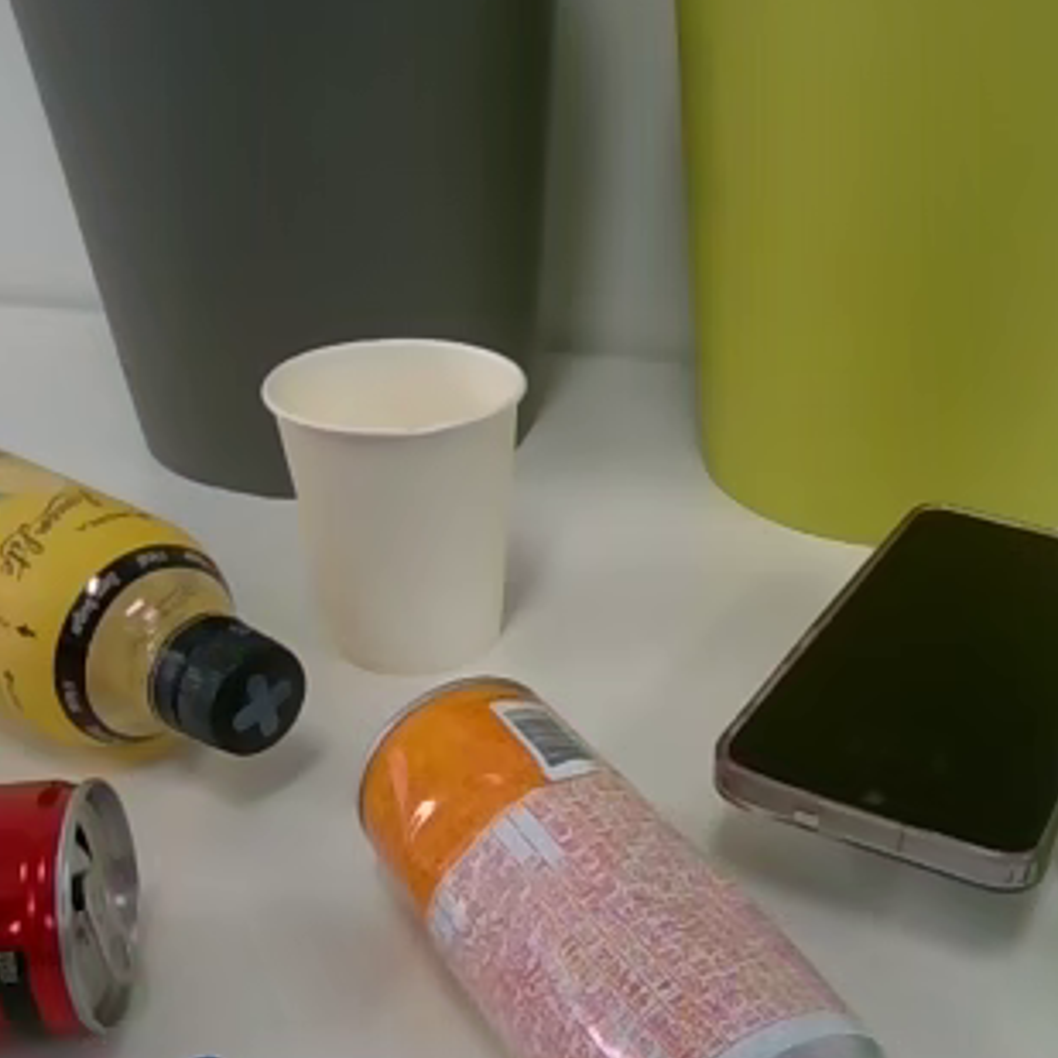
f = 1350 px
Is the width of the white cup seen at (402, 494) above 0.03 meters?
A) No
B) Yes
B
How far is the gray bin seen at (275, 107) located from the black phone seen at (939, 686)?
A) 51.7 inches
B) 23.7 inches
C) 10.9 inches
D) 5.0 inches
C
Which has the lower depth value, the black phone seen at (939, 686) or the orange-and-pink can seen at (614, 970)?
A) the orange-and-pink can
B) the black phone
A
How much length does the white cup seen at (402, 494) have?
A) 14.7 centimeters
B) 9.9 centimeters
B
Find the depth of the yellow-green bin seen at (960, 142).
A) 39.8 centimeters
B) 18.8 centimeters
A
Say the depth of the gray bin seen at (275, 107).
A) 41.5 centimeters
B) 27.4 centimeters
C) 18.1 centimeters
A
